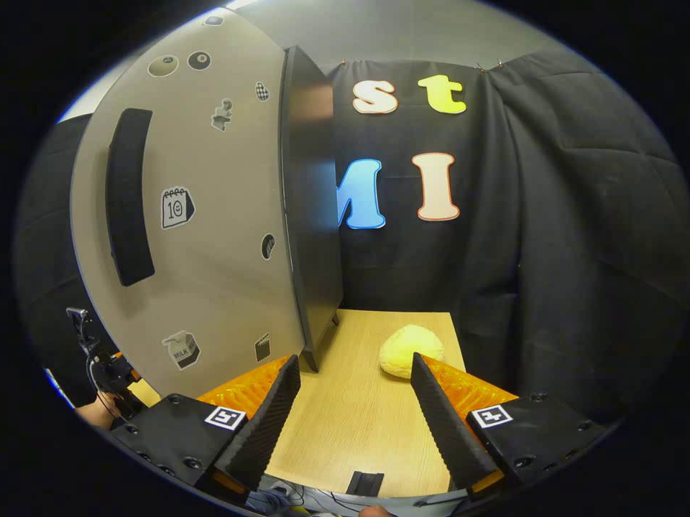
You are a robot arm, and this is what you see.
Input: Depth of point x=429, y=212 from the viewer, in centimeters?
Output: 84.7 centimeters
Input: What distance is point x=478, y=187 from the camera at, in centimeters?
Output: 77.6 centimeters
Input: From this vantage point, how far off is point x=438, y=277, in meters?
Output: 0.884 meters
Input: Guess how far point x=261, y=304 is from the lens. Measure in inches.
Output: 13.7 inches
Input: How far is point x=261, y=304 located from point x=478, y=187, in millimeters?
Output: 897 millimeters
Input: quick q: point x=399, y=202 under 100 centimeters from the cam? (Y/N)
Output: Y
